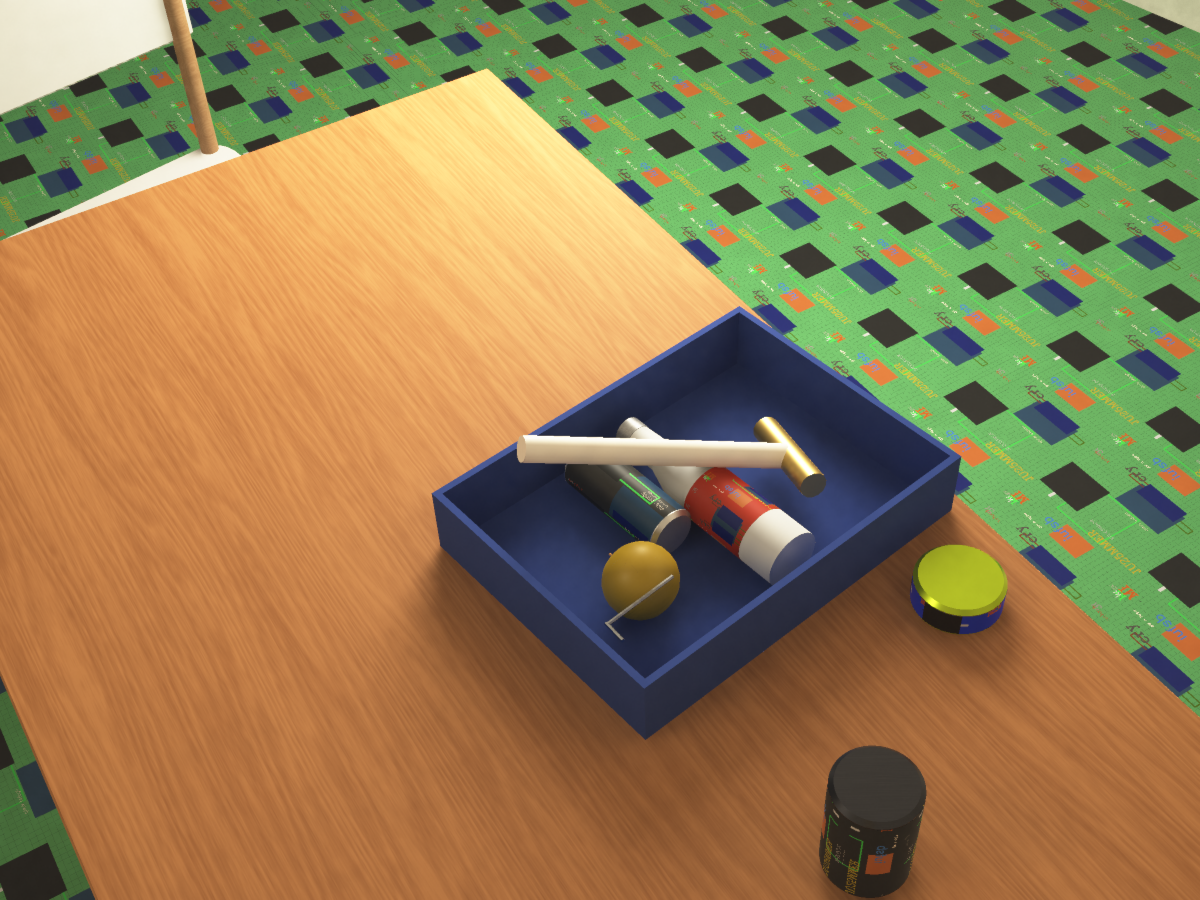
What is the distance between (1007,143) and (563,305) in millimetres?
1733

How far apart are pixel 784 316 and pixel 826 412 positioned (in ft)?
4.11

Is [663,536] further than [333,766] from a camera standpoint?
Yes

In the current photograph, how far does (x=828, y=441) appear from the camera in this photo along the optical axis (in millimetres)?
1575

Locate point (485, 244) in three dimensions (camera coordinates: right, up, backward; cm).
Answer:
(-13.6, 24.4, -183.1)

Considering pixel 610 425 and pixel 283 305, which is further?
pixel 283 305

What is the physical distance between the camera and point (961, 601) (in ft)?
4.53

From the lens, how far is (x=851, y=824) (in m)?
1.15

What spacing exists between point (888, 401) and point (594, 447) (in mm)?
1338

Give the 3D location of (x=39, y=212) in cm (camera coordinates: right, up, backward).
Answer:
(-113.3, 48.0, -311.6)

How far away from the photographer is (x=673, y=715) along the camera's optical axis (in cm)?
134.2

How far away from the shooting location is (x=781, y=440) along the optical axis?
1.50 meters

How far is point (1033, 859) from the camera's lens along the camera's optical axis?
123.9cm

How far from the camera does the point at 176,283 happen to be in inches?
70.83

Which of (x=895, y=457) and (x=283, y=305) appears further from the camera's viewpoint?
(x=283, y=305)

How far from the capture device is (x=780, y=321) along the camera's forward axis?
9.182 feet

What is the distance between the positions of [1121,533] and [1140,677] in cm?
111.0
